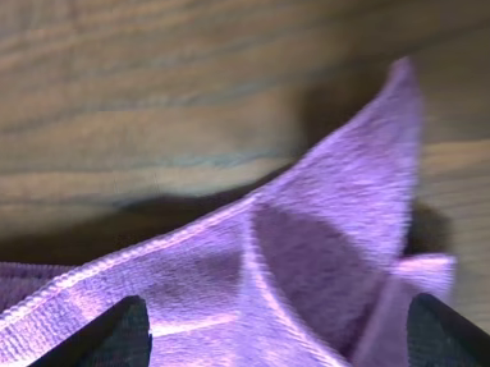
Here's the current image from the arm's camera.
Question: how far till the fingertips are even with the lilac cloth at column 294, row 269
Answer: 1.6 in.

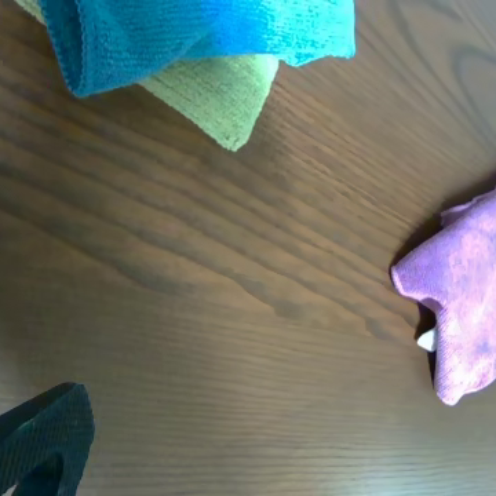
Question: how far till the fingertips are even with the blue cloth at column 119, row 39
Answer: 3.5 in.

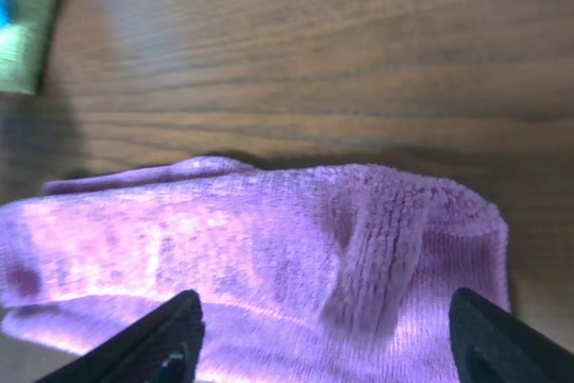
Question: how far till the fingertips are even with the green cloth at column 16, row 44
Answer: 9.0 in.

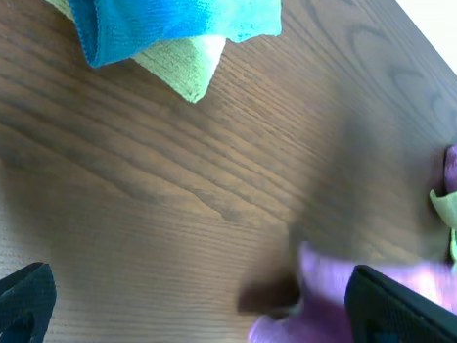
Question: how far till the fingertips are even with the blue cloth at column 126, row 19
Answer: 3.9 in.

